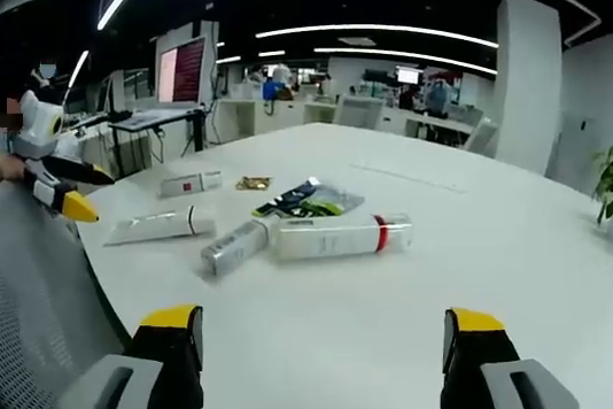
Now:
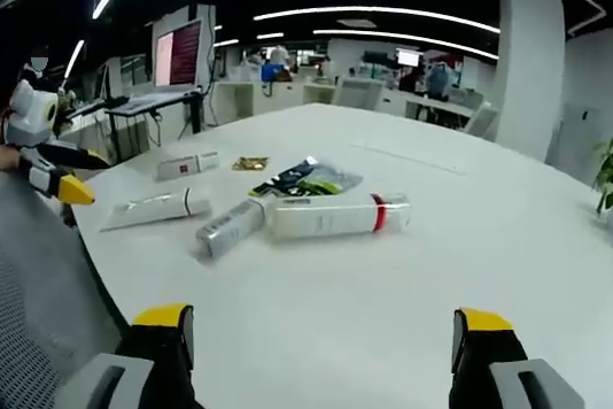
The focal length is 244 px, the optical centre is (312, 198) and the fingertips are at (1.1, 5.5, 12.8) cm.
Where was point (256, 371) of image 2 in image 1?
[260, 387]
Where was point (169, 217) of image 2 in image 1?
[173, 235]
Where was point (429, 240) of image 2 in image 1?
[431, 259]
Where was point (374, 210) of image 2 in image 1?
[377, 231]
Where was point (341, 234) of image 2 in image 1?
[344, 255]
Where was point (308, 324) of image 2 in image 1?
[311, 342]
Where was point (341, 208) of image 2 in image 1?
[344, 229]
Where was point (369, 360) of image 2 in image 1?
[369, 376]
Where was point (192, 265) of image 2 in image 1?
[197, 284]
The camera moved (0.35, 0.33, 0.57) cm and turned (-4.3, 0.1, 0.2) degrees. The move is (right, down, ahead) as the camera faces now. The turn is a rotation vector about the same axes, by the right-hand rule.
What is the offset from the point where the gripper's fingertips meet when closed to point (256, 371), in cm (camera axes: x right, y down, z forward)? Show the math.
Same point in image 1: (260, 387)
Lens distortion: too large to triangulate
Estimated depth ~ 14.2 cm
Right of the camera ~ -4.1 cm
Down from the camera ~ 12.7 cm
Offset = (right, down, depth) - fingertips = (-4.1, 12.7, 14.2) - (1.1, 5.5, 12.8) = (-5.2, 7.2, 1.4) cm
Between the fingers? no
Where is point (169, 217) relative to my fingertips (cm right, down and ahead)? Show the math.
Same point in image 1: (173, 235)
Lens distortion: too large to triangulate
Estimated depth ~ 29.0 cm
Right of the camera ~ -19.6 cm
Down from the camera ~ 2.6 cm
Offset = (right, down, depth) - fingertips = (-19.6, 2.6, 29.0) - (1.1, 5.5, 12.8) = (-20.7, -2.9, 16.2) cm
Between the fingers? no
